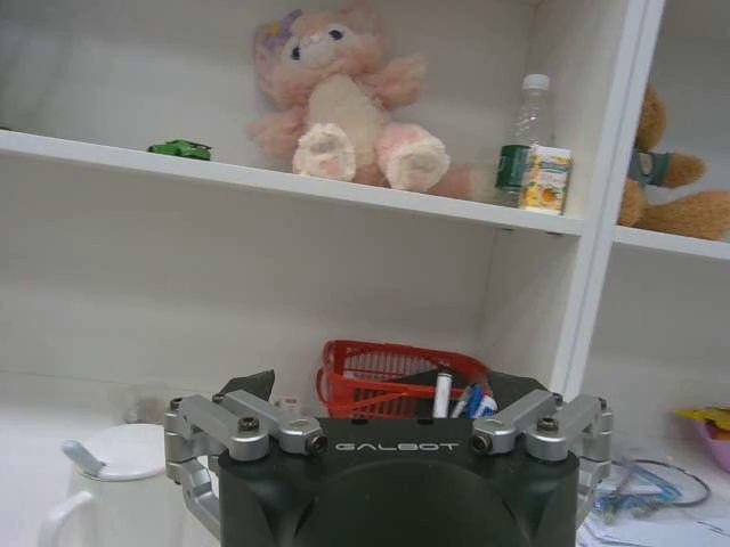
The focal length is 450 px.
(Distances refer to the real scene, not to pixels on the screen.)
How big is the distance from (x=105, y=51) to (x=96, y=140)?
0.125 metres

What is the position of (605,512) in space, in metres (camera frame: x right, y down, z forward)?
(0.281, 0.270, 0.507)

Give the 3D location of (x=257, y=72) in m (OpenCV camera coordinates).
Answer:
(-0.145, -0.291, 0.632)

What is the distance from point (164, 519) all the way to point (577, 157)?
1.812ft

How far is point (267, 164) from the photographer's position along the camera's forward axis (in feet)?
2.200

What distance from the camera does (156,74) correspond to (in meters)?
0.640

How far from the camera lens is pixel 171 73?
2.104ft

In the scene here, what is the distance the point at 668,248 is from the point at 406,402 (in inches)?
13.77

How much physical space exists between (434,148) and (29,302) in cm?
63.4

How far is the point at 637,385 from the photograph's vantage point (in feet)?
2.589

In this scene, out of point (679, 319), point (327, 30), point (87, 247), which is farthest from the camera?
point (679, 319)

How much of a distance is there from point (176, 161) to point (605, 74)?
463 mm

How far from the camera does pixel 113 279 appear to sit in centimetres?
67.5

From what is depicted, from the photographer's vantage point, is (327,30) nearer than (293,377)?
Yes

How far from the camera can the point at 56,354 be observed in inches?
26.93

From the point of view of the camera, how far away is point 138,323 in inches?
27.08

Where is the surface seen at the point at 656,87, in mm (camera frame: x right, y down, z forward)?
(478, -306, 711)

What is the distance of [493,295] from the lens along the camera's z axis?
2.294 ft

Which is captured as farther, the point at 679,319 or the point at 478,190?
the point at 679,319

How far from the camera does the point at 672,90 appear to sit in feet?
2.345

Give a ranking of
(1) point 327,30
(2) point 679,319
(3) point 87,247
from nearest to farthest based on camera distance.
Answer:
(1) point 327,30, (3) point 87,247, (2) point 679,319

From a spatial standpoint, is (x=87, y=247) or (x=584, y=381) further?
(x=584, y=381)

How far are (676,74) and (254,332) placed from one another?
79.1 cm
